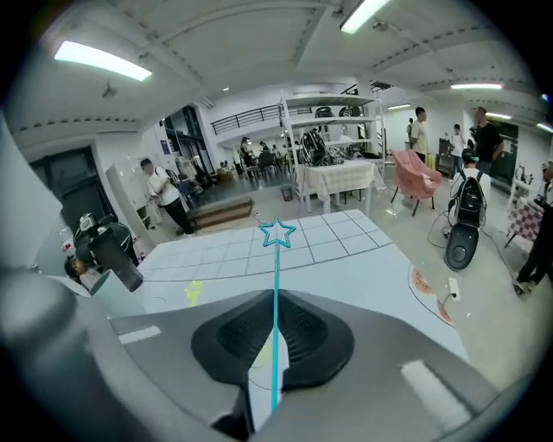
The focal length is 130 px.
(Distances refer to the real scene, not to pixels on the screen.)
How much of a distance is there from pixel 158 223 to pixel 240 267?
112.30 inches

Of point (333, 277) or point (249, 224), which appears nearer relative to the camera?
point (333, 277)

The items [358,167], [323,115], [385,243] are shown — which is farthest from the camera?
[323,115]

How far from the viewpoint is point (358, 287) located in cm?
16.8

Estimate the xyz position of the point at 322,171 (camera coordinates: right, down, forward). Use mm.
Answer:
(403, -469, 1051)

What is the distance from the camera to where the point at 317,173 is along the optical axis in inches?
43.88

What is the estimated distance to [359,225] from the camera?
287 mm

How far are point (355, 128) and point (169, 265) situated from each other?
5771mm

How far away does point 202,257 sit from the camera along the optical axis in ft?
1.069

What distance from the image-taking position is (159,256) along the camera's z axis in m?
0.381

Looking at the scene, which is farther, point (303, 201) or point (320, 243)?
point (303, 201)

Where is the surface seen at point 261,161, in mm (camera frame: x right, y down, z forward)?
(-434, -1863, 3591)

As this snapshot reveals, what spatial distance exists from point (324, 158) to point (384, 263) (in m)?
1.297

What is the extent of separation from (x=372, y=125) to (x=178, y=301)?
3.738 m

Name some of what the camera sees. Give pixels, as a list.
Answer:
- blue star stick (276, 267)

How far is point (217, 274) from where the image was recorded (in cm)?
26.2

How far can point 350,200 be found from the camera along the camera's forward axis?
2.047 m

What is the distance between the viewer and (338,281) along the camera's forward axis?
187 millimetres
